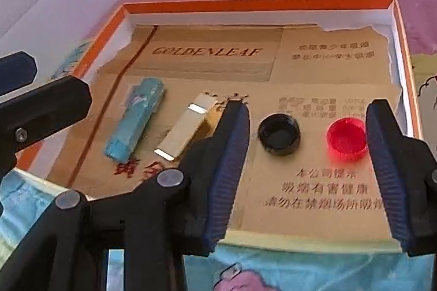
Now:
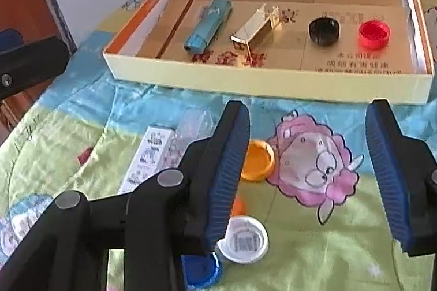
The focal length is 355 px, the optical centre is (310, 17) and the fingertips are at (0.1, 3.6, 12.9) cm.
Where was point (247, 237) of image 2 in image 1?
out of view
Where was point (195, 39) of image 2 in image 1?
[115, 146]
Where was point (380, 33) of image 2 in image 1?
[357, 137]
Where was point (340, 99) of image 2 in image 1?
[297, 248]
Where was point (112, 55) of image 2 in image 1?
[21, 173]
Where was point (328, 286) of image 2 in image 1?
out of view
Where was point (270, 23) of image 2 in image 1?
[208, 122]
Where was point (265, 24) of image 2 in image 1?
[200, 126]
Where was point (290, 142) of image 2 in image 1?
out of view
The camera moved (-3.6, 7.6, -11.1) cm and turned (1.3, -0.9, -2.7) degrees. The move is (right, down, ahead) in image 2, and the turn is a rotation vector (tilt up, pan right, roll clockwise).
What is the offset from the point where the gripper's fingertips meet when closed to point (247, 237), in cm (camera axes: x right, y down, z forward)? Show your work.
In image 1: out of view, so can't triangulate
Estimated depth ≈ 18.6 cm
Right of the camera ≈ -3.9 cm
Down from the camera ≈ 13.5 cm
From the fingertips = (right, down, depth) − fingertips = (-3.9, 13.5, 18.6) − (0.1, 3.6, 12.9) = (-4.0, 9.9, 5.7) cm
Between the fingers? no
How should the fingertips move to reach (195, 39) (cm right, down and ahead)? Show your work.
In image 1: (115, 146)
Lens distortion: too large to triangulate
Estimated depth ≈ 34.6 cm
Right of the camera ≈ -11.6 cm
Down from the camera ≈ 2.2 cm
From the fingertips = (right, down, depth) − fingertips = (-11.6, 2.2, 34.6) − (0.1, 3.6, 12.9) = (-11.7, -1.4, 21.7) cm
Between the fingers? no
